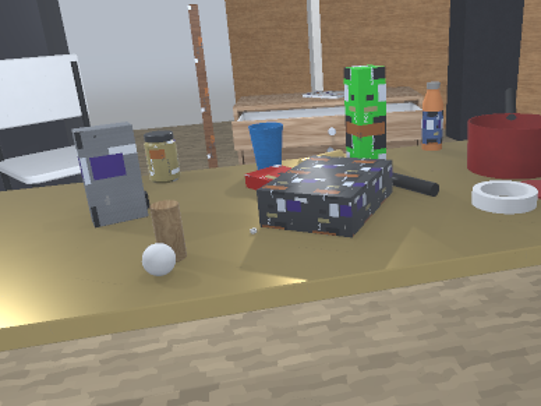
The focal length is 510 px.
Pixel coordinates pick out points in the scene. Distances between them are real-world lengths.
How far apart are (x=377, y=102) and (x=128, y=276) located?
65.2 centimetres

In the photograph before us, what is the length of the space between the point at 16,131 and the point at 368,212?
2.377m

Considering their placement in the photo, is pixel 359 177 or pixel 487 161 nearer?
pixel 359 177

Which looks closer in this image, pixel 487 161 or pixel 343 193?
pixel 343 193

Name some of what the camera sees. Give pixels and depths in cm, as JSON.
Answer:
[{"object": "box", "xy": [110, 173], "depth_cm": 86.8}, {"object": "cup", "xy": [267, 144], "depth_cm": 109.9}]

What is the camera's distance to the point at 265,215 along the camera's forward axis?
2.650 feet

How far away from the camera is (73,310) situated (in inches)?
24.43

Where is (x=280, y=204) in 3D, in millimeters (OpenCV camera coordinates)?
(18, 2, 787)

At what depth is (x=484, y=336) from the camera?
1501mm

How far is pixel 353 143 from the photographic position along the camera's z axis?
3.713ft

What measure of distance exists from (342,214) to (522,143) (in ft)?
1.356

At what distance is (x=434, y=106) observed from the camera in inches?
45.37

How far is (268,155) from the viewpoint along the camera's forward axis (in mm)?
1110

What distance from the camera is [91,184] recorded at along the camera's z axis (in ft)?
2.822

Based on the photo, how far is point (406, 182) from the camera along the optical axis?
0.916m

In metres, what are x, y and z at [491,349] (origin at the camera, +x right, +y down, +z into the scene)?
(0.645, 0.425, 1.441)

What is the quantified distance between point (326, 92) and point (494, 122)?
1173 millimetres

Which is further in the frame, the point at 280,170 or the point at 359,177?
the point at 280,170
